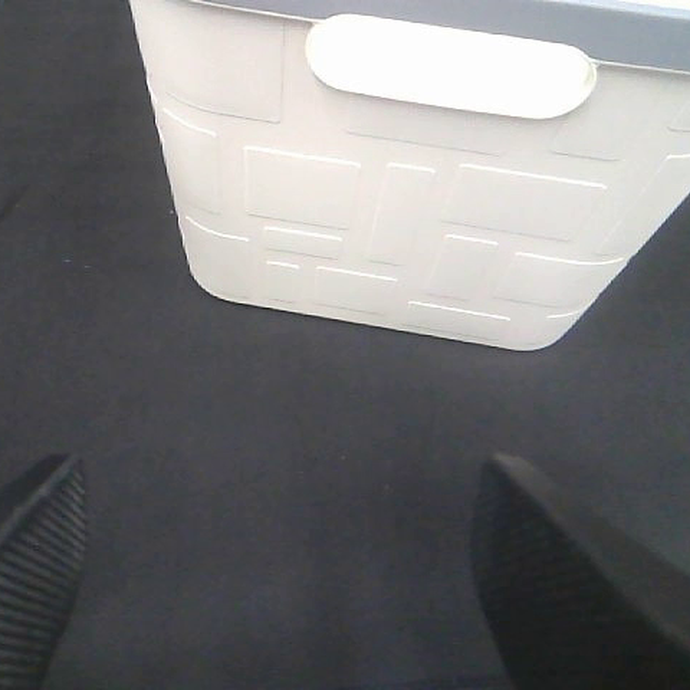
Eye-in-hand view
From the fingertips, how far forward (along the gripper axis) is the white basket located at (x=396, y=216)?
~19.7 cm
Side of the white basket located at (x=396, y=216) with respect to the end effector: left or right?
Right
